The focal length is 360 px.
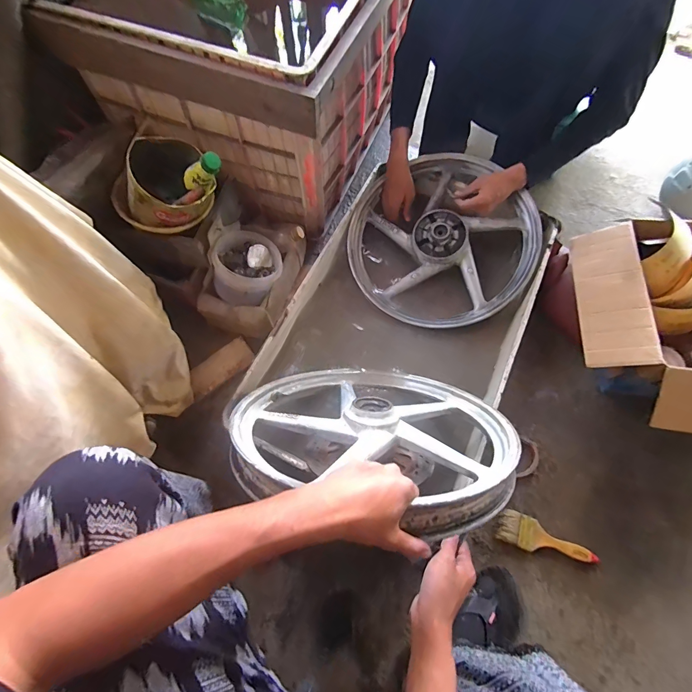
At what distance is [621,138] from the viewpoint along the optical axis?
118.2 centimetres

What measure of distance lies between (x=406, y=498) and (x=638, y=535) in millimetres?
680

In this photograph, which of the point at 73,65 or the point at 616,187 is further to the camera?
the point at 616,187

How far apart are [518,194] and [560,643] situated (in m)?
0.93

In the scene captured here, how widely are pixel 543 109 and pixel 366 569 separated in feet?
3.54

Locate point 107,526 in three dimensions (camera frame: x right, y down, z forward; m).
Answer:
(-0.206, 0.156, 0.309)

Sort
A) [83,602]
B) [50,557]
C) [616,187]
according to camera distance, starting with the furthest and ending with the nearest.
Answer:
[616,187], [50,557], [83,602]

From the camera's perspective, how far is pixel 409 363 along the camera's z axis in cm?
84.2

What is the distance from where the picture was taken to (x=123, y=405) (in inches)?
25.04

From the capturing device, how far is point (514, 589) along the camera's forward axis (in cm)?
67.2

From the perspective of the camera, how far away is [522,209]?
845 millimetres

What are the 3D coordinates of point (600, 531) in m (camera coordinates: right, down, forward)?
(0.518, 0.377, 0.730)

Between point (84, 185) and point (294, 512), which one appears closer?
point (294, 512)

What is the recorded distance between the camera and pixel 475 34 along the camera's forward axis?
795 millimetres

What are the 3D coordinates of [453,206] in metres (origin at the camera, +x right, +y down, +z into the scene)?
(0.259, -0.337, 0.866)

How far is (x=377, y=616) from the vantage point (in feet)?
2.18

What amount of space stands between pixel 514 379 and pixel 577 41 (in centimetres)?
72.1

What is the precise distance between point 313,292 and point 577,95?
2.375ft

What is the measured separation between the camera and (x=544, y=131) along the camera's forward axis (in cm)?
85.5

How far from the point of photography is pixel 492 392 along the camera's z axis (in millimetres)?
734

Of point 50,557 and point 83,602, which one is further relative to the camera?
point 50,557

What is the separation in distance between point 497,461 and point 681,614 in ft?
1.82

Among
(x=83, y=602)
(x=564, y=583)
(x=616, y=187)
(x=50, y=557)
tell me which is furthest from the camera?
(x=616, y=187)
